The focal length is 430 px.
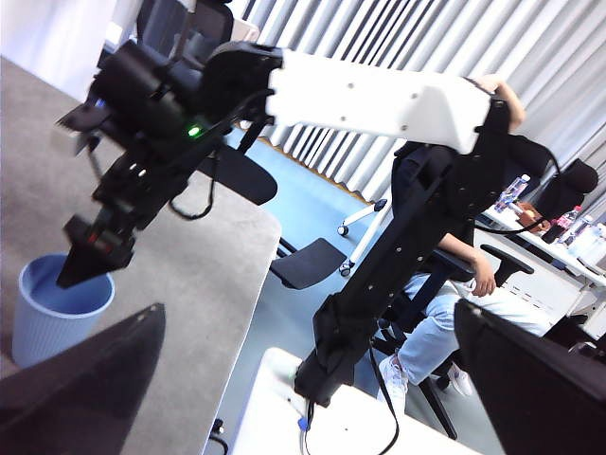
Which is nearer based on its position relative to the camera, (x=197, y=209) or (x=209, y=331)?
(x=209, y=331)

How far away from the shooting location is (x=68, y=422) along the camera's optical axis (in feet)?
0.285

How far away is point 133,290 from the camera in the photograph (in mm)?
596

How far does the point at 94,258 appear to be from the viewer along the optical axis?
15.87 inches

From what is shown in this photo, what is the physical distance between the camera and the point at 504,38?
2.848 m

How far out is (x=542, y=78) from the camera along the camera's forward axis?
2.917 meters

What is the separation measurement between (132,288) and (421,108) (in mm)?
448

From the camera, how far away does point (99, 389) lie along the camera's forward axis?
0.097m

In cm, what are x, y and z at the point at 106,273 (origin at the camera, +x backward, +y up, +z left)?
(-44.6, -4.7, 21.0)

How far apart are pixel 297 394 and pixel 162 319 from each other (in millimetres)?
517

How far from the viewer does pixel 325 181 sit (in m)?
3.496

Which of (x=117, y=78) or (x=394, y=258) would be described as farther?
(x=394, y=258)

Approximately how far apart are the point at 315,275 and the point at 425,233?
102.2cm

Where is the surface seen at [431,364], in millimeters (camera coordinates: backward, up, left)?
(-1489, -472, -418)

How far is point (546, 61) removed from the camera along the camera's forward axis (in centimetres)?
286.6

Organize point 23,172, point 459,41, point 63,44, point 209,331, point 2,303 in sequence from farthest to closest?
point 459,41 → point 63,44 → point 23,172 → point 209,331 → point 2,303

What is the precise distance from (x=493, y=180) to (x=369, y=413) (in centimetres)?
39.7
